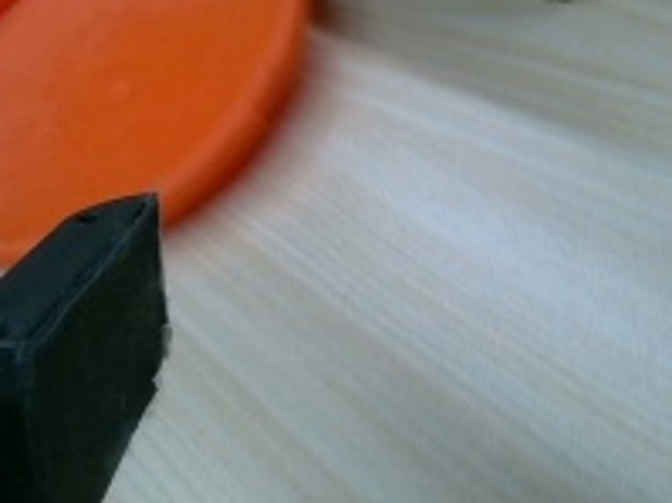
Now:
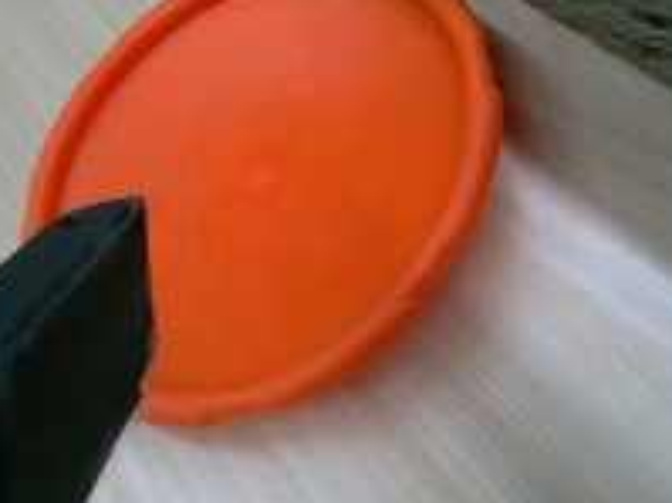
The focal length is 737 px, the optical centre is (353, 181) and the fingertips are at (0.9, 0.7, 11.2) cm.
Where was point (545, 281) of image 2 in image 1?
[351, 113]
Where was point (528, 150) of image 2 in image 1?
[334, 28]
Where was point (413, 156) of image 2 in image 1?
[237, 38]
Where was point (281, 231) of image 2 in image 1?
[134, 121]
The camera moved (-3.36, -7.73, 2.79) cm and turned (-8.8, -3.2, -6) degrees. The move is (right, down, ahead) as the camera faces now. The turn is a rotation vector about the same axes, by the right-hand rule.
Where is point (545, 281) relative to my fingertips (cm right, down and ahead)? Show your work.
In image 1: (351, 113)
Lens distortion: small
Corrected for the turn = (351, 113) rotated by (8.8, 3.2, 6) degrees = (406, -1)
Parallax in y = -1 - 281 = -282 px
Pixels from centre = -1 - 181 = -182 px
Depth = (focal length * move down - pixels from centre * move ahead) / parallax = (737 * (-7.73) - (-182) * 2.79) / (-282) = (-5697.01 - (-507.78)) / (-282) = -5189.23 / (-282) = 18.4 cm
Right of the camera = (x - centre x) * depth / focal length = (545 - 353) * 18.4 / 737 = 4.8 cm
Down from the camera = (y - centre y) * depth / focal length = (281 - 181) * 18.4 / 737 = 2.5 cm
Offset = (right, down, depth) - fingertips = (4.8, 2.5, 18.4) - (0.9, 0.7, 11.2) = (3.9, 1.8, 7.2) cm
Between the fingers? no
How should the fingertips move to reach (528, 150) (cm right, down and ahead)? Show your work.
In image 1: (334, 28)
Lens distortion: small
Corrected for the turn = (334, 28) rotated by (8.8, 3.2, 6) degrees = (398, -94)
Parallax in y = -94 - 150 = -244 px
Pixels from centre = -94 - 181 = -275 px
Depth = (focal length * move down - pixels from centre * move ahead) / parallax = (737 * (-7.73) - (-275) * 2.79) / (-244) = (-5697.01 - (-767.25)) / (-244) = -4929.76 / (-244) = 20.2 cm
Right of the camera = (x - centre x) * depth / focal length = (528 - 353) * 20.2 / 737 = 4.8 cm
Down from the camera = (y - centre y) * depth / focal length = (150 - 181) * 20.2 / 737 = -0.8 cm
Offset = (right, down, depth) - fingertips = (4.8, -0.8, 20.2) - (0.9, 0.7, 11.2) = (3.9, -1.5, 9.0) cm
Between the fingers? no
